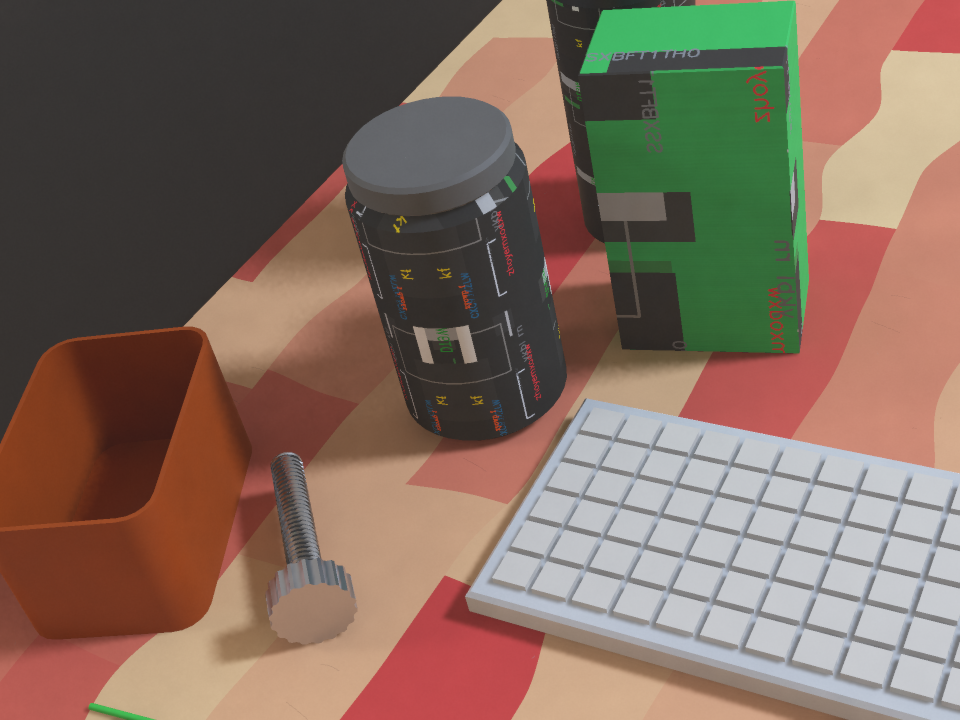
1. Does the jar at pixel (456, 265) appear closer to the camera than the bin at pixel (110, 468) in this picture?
yes
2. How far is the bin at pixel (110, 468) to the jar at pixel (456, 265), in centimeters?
~23.3 centimetres
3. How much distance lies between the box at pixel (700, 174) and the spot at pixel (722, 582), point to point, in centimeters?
~18.7 centimetres
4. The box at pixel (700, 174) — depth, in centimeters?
~65.3 centimetres
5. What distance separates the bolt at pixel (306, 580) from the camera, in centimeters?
~60.6 centimetres
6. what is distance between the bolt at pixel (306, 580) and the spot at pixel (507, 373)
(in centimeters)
~14.1 centimetres
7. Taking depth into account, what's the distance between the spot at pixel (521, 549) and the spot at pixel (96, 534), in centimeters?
~18.3 centimetres
